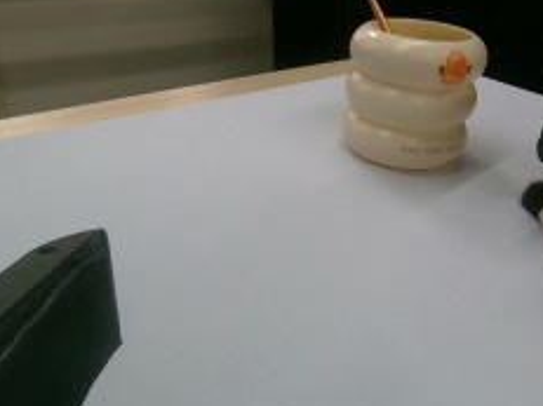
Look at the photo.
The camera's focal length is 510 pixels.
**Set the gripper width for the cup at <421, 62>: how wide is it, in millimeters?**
96 mm

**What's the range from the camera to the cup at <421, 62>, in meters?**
0.346 m

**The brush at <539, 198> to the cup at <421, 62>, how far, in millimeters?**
122 mm

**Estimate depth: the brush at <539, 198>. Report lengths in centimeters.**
34.4 cm

